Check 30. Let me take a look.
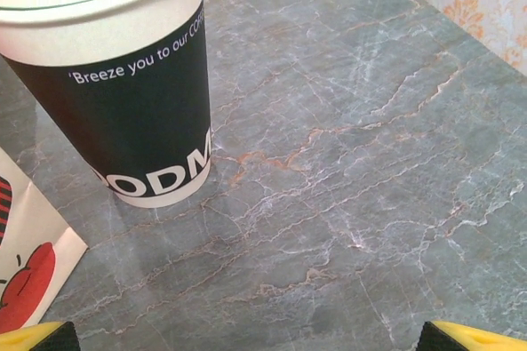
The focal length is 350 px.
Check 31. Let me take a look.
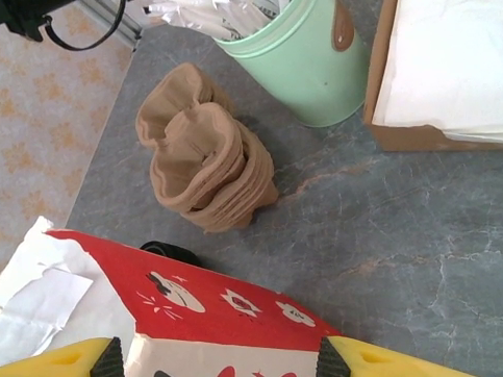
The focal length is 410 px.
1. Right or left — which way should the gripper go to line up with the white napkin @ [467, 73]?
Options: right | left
right
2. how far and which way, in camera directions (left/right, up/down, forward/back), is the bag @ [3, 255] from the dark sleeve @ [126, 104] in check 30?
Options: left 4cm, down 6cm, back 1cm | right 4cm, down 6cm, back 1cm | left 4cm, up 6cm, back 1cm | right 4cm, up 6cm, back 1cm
left 4cm, down 6cm, back 1cm
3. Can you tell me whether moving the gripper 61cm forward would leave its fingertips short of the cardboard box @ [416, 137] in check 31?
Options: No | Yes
No
